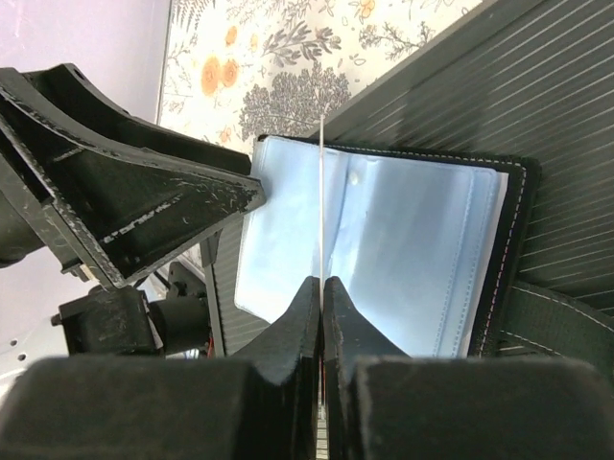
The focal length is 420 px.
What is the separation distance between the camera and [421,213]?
0.16 meters

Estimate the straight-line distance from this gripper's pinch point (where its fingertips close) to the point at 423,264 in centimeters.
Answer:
3.9

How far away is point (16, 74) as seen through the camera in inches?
6.83

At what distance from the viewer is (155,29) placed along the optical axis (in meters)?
0.61

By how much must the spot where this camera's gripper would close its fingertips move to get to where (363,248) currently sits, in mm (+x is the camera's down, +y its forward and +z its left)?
(-12, 28, -18)

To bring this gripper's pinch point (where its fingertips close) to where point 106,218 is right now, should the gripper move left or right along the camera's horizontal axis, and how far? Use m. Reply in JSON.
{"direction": "left", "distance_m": 0.100}

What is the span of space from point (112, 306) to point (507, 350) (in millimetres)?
371

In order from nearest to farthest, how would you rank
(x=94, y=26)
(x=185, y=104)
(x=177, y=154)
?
(x=177, y=154), (x=185, y=104), (x=94, y=26)

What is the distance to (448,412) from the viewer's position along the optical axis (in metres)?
0.03

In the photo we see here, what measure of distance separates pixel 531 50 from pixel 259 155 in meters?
0.14

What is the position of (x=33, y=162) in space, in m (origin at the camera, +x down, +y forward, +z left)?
(-0.028, 0.173, 0.112)

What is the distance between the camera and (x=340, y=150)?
0.19m

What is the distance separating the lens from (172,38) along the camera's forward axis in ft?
1.80

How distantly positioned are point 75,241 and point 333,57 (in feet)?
0.80

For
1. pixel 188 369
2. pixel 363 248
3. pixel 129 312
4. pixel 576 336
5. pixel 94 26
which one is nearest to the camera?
pixel 188 369

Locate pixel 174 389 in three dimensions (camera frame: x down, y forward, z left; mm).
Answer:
(12, 33, 10)

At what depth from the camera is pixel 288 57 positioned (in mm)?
380

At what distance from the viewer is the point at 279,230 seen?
0.21 metres

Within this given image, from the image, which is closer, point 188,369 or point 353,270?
point 188,369

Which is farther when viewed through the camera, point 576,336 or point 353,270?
point 353,270

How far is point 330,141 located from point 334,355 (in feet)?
0.48

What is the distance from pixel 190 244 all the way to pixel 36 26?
52.3 cm

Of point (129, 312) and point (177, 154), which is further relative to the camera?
point (129, 312)

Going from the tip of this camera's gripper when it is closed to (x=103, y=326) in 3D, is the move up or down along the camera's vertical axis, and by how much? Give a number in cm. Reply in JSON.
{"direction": "down", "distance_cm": 7.1}

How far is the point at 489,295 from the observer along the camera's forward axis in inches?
5.50

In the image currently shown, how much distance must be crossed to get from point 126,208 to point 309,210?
8.6 cm

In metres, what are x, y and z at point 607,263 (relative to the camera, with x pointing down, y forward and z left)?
(0.010, 0.119, -0.090)
